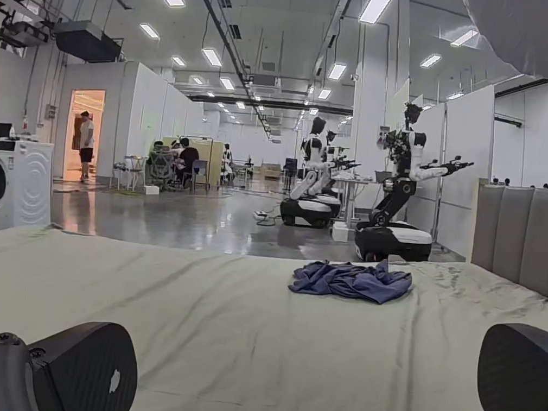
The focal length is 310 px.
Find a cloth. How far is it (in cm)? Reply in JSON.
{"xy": [376, 285], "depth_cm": 81.8}
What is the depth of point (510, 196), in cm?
101.0
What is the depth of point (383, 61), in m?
6.482
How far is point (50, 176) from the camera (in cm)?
241.1
